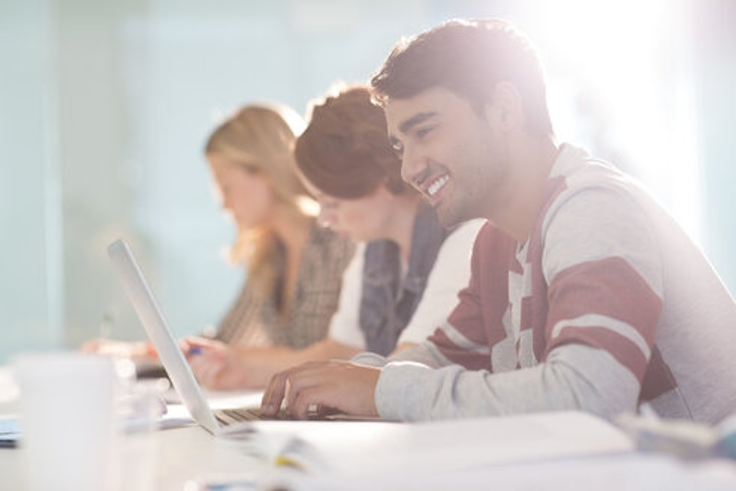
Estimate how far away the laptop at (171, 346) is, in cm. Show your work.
Opposite edges: (107, 246), (244, 421)
Physical span ≈ 24.0 cm
Span in the image = √((244 - 107)² + (421 - 246)²) = 222 px
Focal length ≈ 1530 px
Depth = focal length · physical span / span in the image = 1530 · 24.0 / 222 = 165.4 cm
